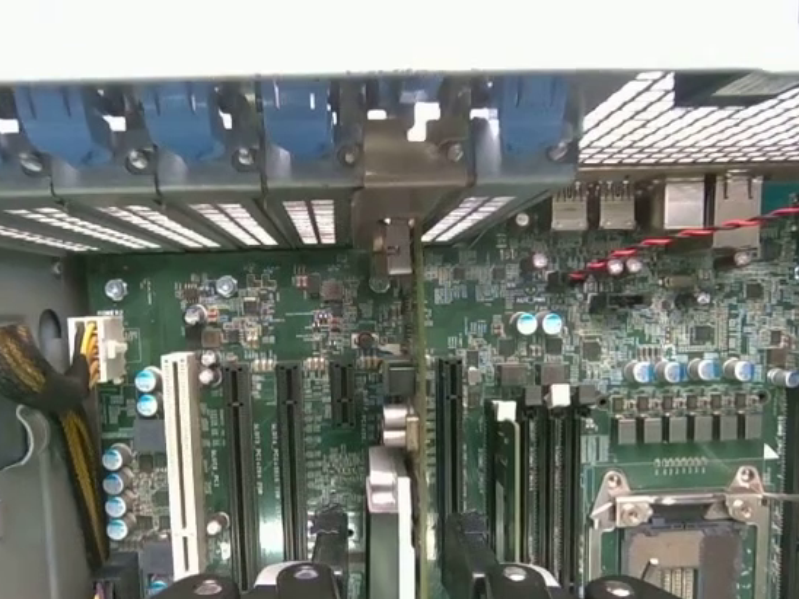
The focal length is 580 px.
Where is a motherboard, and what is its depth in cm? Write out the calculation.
Pixel: (604, 411)
Endpoints: (106, 489), (789, 406)
Apparent size = √((789 − 106)² + (489 − 406)²) = 688 px
Actual size ≈ 27.4 cm
Depth = focal length × actual size ÷ apparent size = 580 × 27.4 ÷ 688 = 23.1 cm
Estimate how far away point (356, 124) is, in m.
0.11
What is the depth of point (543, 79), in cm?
9.7
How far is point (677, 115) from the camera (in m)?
0.14
